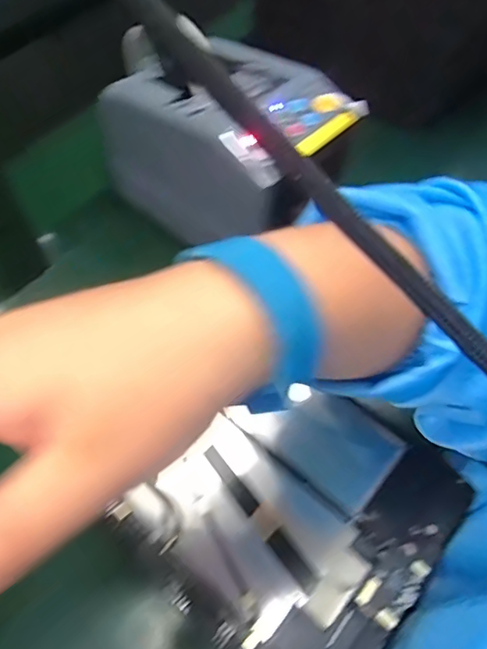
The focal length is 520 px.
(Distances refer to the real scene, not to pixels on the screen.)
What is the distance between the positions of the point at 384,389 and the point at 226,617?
147mm

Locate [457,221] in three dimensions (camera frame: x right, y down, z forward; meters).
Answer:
(0.084, -0.040, 0.201)

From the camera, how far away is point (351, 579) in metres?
0.265

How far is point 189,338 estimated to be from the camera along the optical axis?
0.137 m

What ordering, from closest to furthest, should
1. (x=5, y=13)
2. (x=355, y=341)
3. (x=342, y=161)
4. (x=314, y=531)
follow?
(x=355, y=341)
(x=314, y=531)
(x=342, y=161)
(x=5, y=13)

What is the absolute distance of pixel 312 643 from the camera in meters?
0.248

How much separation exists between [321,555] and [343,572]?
1.3 cm

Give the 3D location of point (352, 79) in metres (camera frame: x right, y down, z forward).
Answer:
(0.122, -0.274, 0.578)

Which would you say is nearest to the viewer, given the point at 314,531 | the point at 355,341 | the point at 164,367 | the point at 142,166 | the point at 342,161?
the point at 164,367

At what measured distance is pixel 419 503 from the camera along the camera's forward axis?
0.283 meters

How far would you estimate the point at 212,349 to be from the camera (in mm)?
138

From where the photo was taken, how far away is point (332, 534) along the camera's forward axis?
0.278 m

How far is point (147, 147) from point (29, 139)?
3.739 feet

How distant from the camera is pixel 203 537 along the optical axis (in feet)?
0.910

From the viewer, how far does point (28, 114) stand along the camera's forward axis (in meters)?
1.378

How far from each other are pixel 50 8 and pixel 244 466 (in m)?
1.404

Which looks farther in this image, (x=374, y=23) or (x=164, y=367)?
(x=374, y=23)

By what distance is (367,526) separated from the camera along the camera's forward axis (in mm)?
279

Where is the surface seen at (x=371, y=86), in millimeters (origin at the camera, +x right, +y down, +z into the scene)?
(140, -261, 565)

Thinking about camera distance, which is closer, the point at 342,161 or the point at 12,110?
the point at 342,161

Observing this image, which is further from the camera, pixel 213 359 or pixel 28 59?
pixel 28 59

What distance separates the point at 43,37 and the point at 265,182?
4.188ft

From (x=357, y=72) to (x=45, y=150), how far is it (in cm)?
105.3
